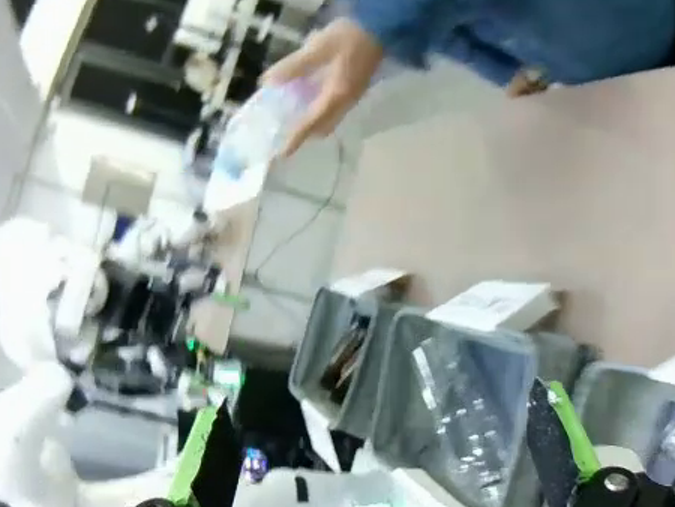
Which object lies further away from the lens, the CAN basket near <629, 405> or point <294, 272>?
point <294, 272>
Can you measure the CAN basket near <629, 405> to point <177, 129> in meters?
5.89
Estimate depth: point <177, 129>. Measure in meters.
5.77
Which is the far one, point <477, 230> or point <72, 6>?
point <72, 6>
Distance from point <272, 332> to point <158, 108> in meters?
3.78
